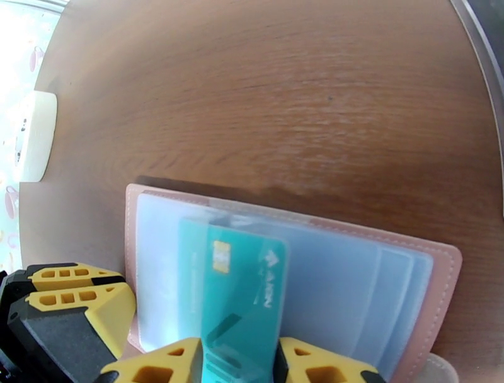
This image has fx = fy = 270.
### Would the part of the holder at (x=444, y=265) survive a crop that discards the left half of the image? Answer in JSON.
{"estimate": "yes"}

### If the holder at (x=444, y=265) is the target, which direction of camera turn would worsen the aim, right or left? Answer in JSON.
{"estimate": "left"}

